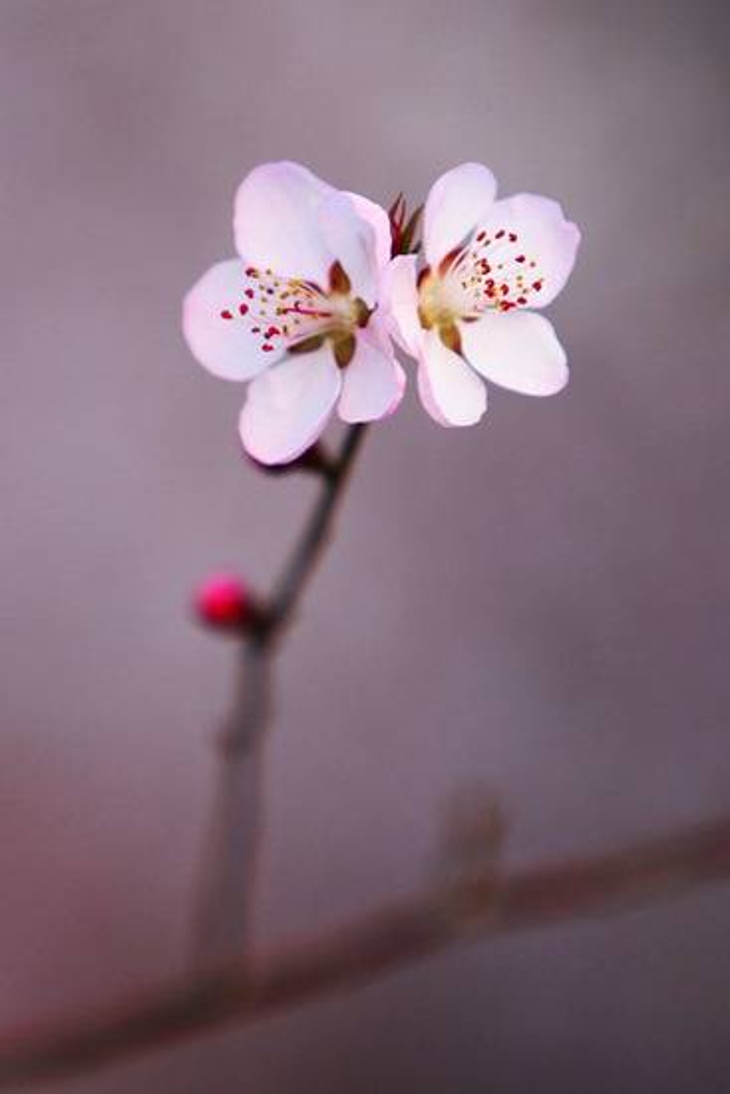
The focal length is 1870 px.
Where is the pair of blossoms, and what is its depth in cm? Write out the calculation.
Pixel: (378, 303)
Endpoints: (187, 331), (569, 271)
Apparent size = √((569 − 187)² + (331 − 271)²) = 387 px
Physical size ≈ 4.5 cm
Depth = focal length × physical size / apparent size = 1870 × 4.5 / 387 = 21.7 cm
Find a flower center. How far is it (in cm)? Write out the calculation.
Pixel: (301, 313)
Endpoints: (221, 311), (366, 323)
Apparent size = √((366 − 221)² + (323 − 311)²) = 145 px
Physical size ≈ 1.7 cm
Depth = focal length × physical size / apparent size = 1870 × 1.7 / 145 = 21.9 cm
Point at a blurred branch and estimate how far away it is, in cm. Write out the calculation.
Pixel: (251, 732)
Endpoints: (199, 967), (351, 426)
Apparent size = √((351 − 199)² + (967 − 426)²) = 562 px
Physical size ≈ 7.5 cm
Depth = focal length × physical size / apparent size = 1870 × 7.5 / 562 = 25.0 cm
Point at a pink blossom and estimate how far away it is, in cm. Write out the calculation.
Pixel: (299, 313)
Endpoints: (295, 166), (299, 452)
Apparent size = √((299 − 295)² + (452 − 166)²) = 286 px
Physical size ≈ 3.3 cm
Depth = focal length × physical size / apparent size = 1870 × 3.3 / 286 = 21.6 cm
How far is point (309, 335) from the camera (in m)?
0.222
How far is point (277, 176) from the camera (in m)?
0.212
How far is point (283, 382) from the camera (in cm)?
21.6
